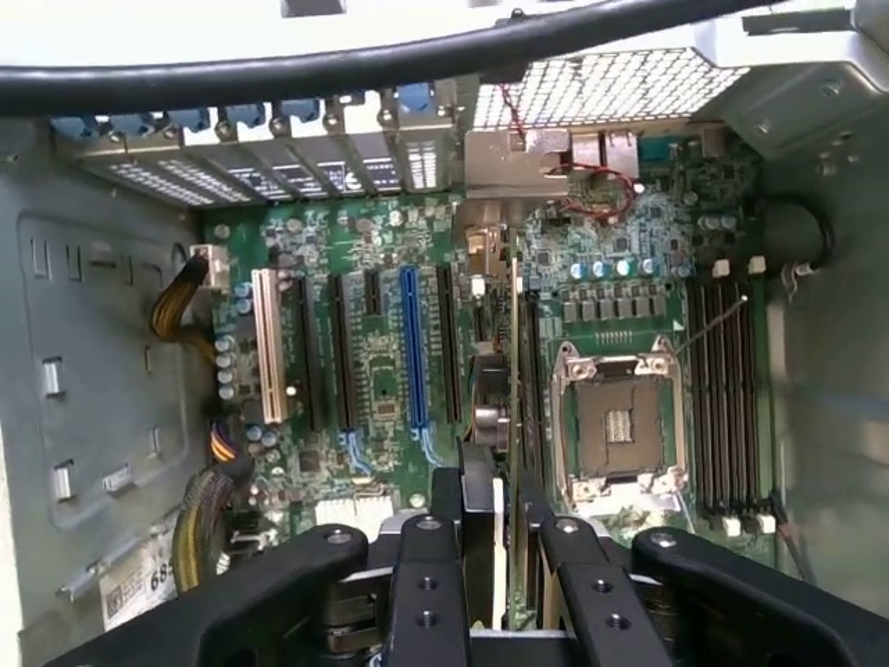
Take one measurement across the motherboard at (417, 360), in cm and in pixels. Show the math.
True size ≈ 32.1 cm
Endpoints: (216, 367), (766, 348)
Apparent size = √((766 − 216)² + (367 − 348)²) = 550 px
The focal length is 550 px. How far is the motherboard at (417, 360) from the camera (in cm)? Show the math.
Depth = focal length × true size ÷ apparent size = 550 × 32.1 ÷ 550 = 32.1 cm
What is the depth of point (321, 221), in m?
0.32
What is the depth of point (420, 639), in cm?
7.2
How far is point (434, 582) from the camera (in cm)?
8.8
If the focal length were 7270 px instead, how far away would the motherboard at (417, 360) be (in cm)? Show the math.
Depth = focal length × true size ÷ apparent size = 7270 × 32.1 ÷ 550 = 424.3 cm
